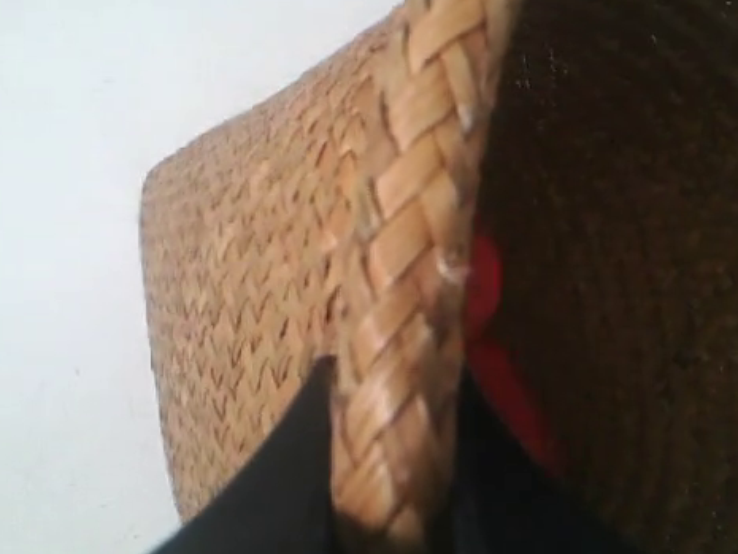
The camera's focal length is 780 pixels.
range the spot at [32, 175] to the spot at [16, 215] (mm) = 33
range the spot at [34, 524] to the spot at [111, 70] (mm) = 320
range the spot at [134, 56] to the spot at [329, 8] (mm) = 177
depth excess of the spot at [329, 8] over the spot at [34, 524] (mm) = 285
depth reading for the spot at [134, 56] (mm) = 568
lens-to-spot at [32, 175] distance (mm) = 484
